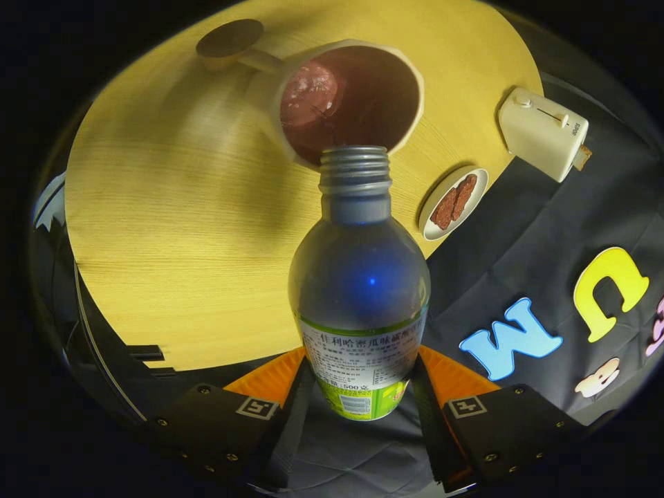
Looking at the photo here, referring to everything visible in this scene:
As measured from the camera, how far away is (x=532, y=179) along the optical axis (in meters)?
0.476

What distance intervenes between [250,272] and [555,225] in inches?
32.37

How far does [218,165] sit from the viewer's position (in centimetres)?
19.6

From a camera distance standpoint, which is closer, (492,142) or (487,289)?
(492,142)

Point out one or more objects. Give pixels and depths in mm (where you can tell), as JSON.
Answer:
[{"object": "coaster", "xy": [229, 39]}, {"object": "table", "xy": [180, 228], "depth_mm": 221}, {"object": "cup", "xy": [360, 90]}, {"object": "uncapped bottle", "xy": [360, 277], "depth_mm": 75}]

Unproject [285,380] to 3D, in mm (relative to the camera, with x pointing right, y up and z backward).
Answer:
(-27, -77, -97)

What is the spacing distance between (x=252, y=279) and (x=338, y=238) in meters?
0.297

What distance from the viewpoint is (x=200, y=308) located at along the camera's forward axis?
1.072 ft

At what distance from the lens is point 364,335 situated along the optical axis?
7.9 centimetres

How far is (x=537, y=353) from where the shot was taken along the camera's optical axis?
45.0 cm

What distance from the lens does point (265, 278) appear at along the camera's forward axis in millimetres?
354

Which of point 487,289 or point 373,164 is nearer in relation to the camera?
point 373,164

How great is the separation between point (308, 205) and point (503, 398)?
29.3 cm

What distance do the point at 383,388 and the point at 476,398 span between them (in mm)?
54

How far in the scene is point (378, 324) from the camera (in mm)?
77

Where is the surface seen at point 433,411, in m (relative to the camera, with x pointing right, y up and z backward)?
(0.039, -0.078, -0.064)

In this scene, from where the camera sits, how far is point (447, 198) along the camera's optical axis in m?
0.405

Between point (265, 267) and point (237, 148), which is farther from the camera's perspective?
point (265, 267)
